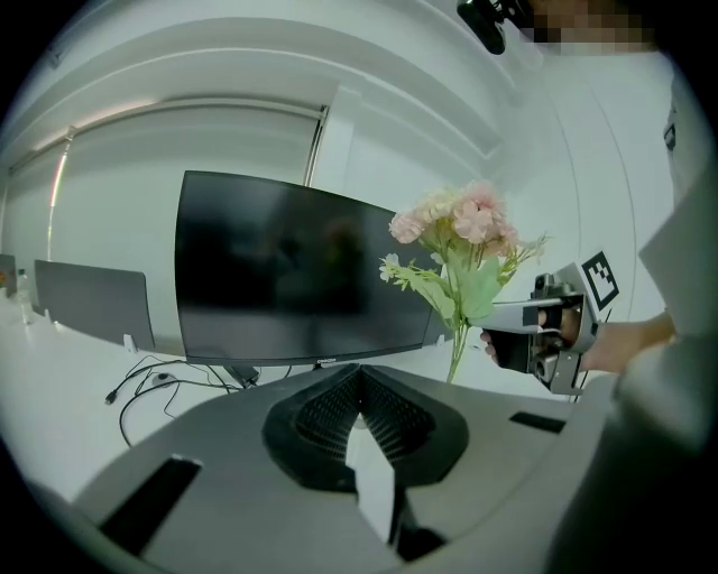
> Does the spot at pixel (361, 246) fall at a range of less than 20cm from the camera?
no
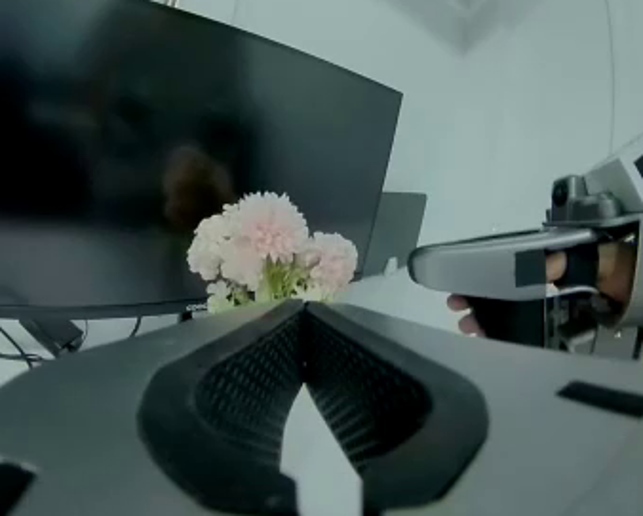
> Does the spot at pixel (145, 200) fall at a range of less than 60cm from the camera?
yes
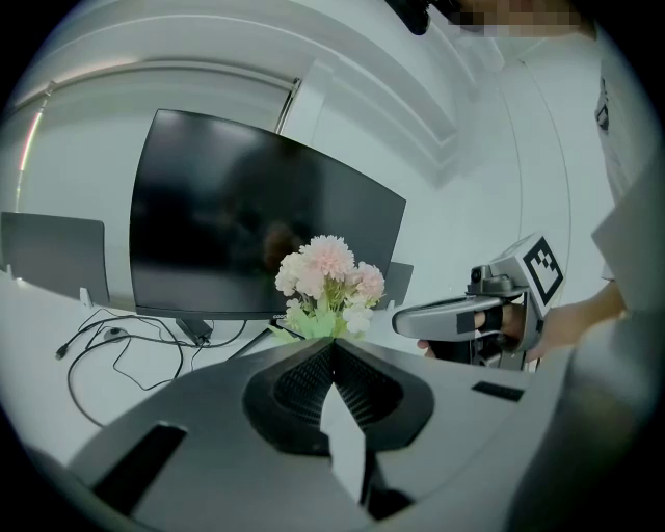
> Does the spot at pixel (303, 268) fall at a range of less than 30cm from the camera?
yes
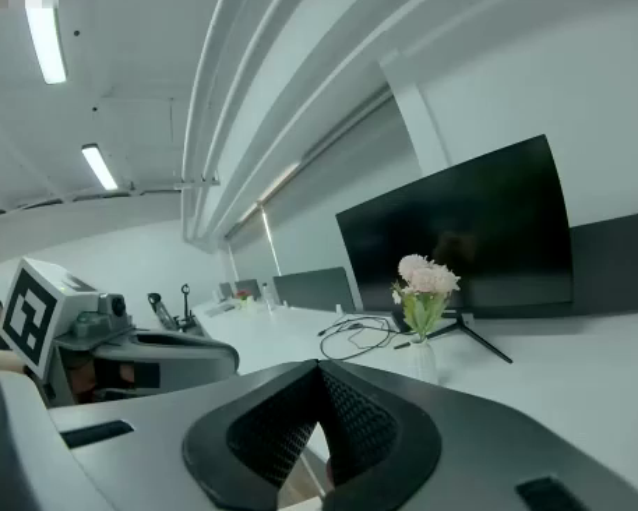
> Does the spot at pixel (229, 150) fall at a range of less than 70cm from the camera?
no
